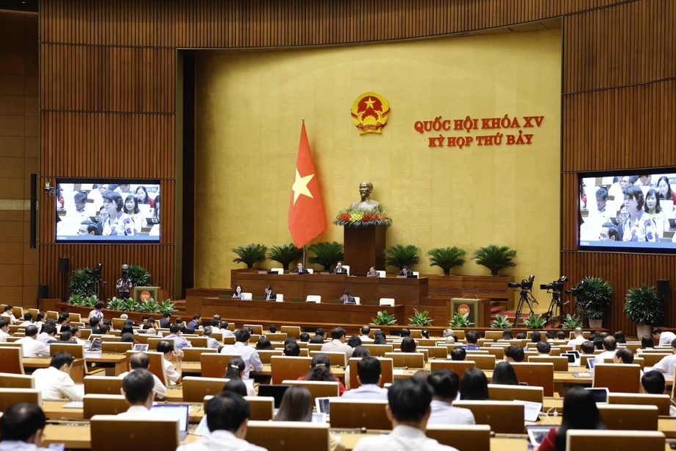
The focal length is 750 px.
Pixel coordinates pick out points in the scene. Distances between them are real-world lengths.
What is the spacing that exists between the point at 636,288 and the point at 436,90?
7147 mm

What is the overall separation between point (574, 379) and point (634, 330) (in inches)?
338

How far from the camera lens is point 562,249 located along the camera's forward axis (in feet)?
53.1

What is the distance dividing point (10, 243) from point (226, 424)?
763 inches

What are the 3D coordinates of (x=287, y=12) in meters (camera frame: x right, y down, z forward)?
(-1.34, -5.62, 19.70)

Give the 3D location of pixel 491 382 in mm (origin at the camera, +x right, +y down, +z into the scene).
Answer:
(1164, 1186, 5647)

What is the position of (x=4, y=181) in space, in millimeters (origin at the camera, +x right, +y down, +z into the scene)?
(-9188, -1218, 20640)

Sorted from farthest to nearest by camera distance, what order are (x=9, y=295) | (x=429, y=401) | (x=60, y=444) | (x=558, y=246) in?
(x=9, y=295)
(x=558, y=246)
(x=60, y=444)
(x=429, y=401)

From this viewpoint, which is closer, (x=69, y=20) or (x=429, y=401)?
(x=429, y=401)

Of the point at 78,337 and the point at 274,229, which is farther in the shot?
the point at 274,229

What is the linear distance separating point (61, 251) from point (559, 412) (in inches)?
649

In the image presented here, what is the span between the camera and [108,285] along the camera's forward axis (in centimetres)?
1935

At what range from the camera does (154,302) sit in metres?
16.9

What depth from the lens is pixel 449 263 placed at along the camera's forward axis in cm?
1794

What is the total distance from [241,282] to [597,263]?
7.87m

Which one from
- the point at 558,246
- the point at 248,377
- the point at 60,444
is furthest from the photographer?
the point at 558,246

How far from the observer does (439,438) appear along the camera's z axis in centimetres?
363

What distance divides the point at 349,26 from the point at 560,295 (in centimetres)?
897

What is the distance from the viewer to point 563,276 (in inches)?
622

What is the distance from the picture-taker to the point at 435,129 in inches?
741

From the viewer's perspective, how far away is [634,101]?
14.9 metres

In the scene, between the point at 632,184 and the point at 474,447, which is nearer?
the point at 474,447

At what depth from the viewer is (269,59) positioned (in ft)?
67.3
